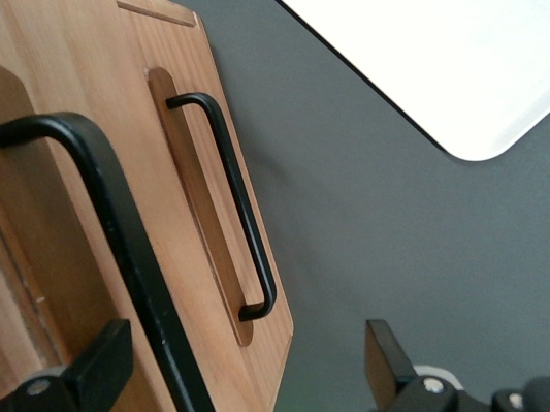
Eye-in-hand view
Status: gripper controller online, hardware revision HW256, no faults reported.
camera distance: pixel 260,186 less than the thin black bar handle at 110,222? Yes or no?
no

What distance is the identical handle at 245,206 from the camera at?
~28 centimeters

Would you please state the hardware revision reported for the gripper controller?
HW256

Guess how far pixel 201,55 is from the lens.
~35 centimeters

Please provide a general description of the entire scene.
A light wooden piece of furniture fitted with two black bar handles stands on the left, against a plain grey surface. A flat white object with a rounded corner is partly visible at the upper right. Dark parts of the gripper appear along the lower edge of the view.

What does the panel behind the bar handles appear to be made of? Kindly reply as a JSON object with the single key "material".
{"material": "wood"}

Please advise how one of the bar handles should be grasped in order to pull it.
Grip across the middle of the bar.

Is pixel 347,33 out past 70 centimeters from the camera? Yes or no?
no

